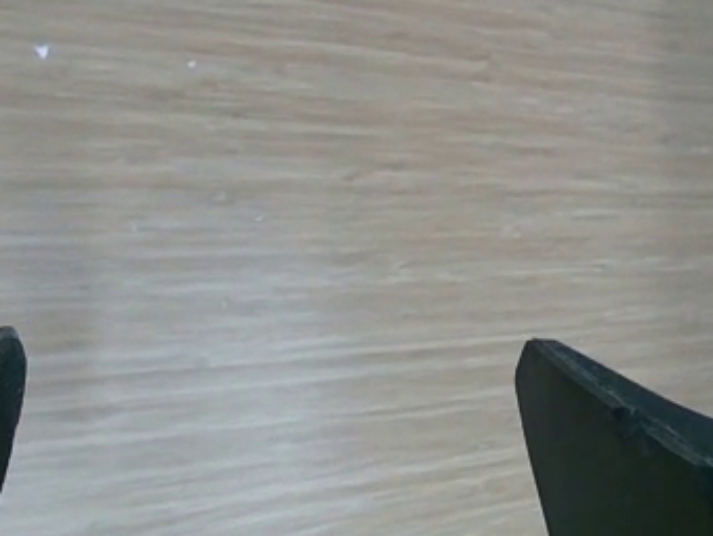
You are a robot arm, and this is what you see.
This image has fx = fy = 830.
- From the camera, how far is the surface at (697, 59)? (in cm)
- 54.5 centimeters
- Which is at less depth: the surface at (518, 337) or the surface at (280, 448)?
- the surface at (280, 448)
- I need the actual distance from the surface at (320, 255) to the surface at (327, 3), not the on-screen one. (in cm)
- 12.5 centimeters
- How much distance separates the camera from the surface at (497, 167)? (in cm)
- 45.6 centimeters
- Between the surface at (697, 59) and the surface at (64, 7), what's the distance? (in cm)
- 40.1 centimeters
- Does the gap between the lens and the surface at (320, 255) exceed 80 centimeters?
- no
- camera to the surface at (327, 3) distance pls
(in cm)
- 40.5 centimeters
